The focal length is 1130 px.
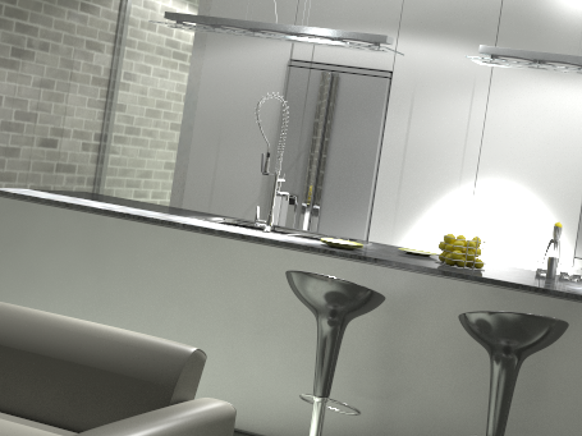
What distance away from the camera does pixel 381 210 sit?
7.44 m

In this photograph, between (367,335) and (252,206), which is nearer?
(367,335)

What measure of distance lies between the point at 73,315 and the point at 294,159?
211 cm

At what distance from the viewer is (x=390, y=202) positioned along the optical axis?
24.3 ft

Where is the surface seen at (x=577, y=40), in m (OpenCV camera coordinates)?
(1.78, -1.10, 6.88)

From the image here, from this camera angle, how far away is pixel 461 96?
7.21 m

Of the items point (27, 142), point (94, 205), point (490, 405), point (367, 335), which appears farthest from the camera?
point (27, 142)

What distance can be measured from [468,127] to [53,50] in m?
3.21

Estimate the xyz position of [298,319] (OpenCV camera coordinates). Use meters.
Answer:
(0.04, 0.49, 5.60)

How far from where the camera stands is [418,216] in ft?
24.1

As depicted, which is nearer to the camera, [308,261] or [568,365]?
[568,365]

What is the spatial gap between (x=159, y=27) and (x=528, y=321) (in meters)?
5.27

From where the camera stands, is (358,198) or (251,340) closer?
(251,340)

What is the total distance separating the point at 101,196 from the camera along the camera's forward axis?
701cm

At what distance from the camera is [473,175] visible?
23.5ft

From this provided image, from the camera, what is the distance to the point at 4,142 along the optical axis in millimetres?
8173

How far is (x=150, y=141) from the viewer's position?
898 cm

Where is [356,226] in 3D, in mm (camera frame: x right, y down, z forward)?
(431, 59, 7479)

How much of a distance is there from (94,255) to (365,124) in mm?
2178

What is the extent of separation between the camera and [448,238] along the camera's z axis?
5.57m

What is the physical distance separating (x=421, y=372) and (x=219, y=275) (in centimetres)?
116

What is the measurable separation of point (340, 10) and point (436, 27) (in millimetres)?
695

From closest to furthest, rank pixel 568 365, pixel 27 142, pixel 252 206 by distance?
1. pixel 568 365
2. pixel 252 206
3. pixel 27 142
